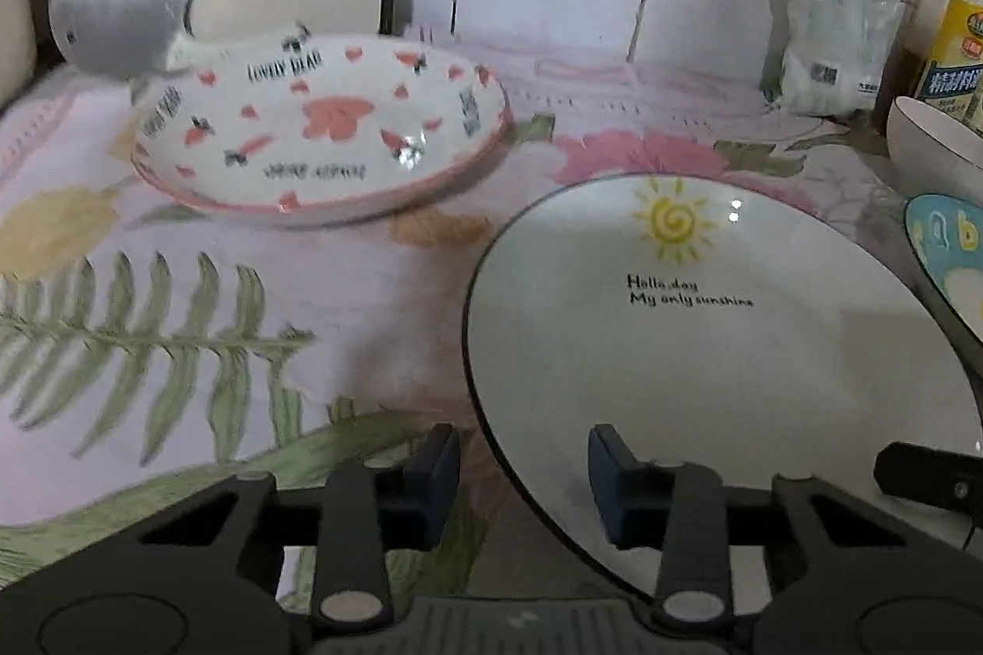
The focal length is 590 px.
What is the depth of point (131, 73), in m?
0.36
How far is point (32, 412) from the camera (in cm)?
16.3
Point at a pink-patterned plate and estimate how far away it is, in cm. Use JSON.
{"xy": [309, 131], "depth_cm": 30.5}
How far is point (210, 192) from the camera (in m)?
0.25
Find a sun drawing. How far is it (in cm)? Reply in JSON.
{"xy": [675, 222], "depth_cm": 25.6}
